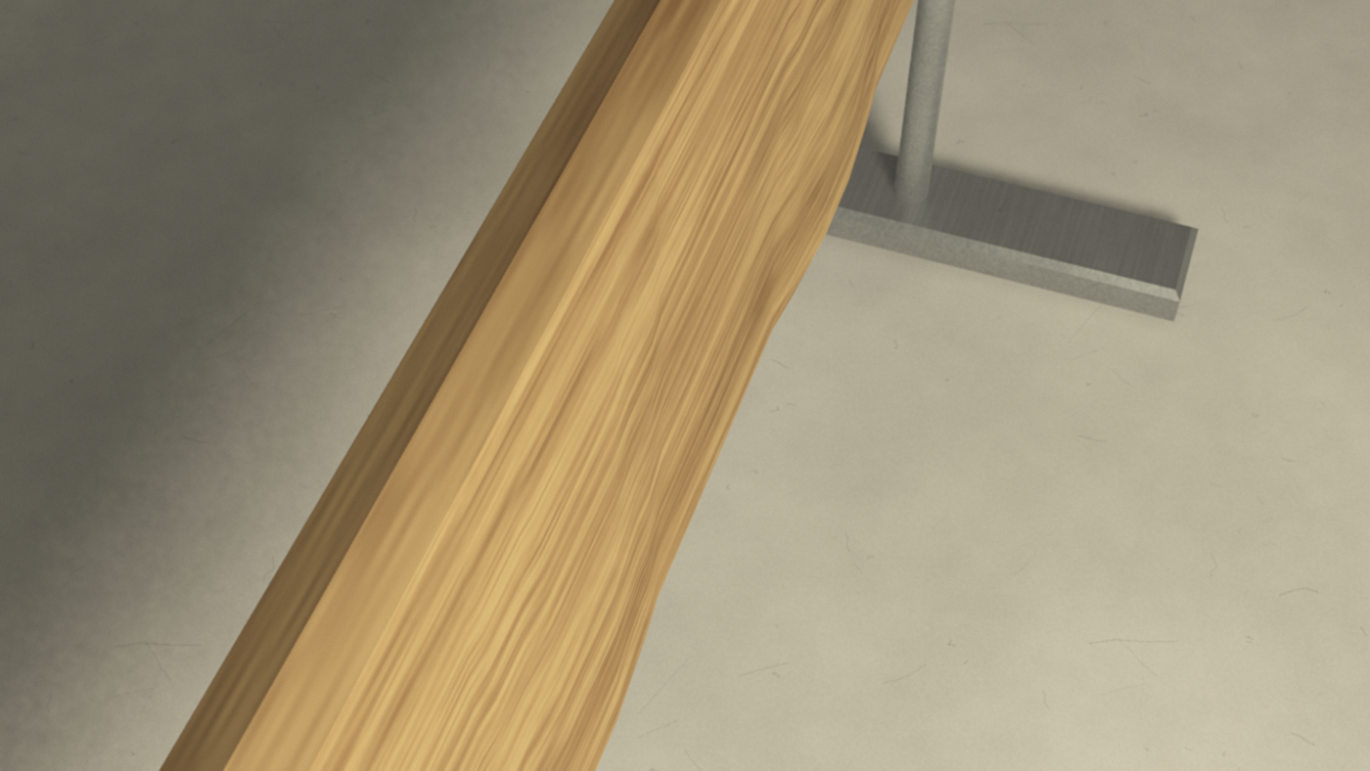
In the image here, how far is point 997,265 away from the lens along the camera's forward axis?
562 millimetres

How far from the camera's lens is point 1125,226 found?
56.5 cm

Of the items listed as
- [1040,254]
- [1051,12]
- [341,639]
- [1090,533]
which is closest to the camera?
[341,639]

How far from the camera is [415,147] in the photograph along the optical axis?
60.1 cm

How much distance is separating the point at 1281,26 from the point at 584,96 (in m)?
0.443

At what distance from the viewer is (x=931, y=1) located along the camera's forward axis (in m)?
0.517

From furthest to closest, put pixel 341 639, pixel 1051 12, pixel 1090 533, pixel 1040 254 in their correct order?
pixel 1051 12, pixel 1040 254, pixel 1090 533, pixel 341 639

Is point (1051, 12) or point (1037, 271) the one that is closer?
point (1037, 271)

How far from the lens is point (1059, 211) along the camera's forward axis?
0.569m

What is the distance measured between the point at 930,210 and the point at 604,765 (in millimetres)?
193

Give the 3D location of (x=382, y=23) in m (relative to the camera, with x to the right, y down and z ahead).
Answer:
(-0.096, -0.115, 0.638)

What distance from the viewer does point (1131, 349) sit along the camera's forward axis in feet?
1.808

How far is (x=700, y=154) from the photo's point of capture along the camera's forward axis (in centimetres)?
28.1

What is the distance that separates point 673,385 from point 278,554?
9.08 inches

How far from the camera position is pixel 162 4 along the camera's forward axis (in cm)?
64.3

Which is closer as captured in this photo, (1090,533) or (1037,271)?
(1090,533)

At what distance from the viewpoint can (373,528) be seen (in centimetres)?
21.1

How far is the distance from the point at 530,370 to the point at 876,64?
0.601ft

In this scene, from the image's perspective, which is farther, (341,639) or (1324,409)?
(1324,409)

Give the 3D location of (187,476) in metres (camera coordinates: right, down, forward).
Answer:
(-0.128, 0.024, 0.518)

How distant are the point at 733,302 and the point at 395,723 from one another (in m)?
0.126

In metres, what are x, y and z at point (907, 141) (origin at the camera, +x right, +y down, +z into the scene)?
(0.061, -0.067, 0.555)
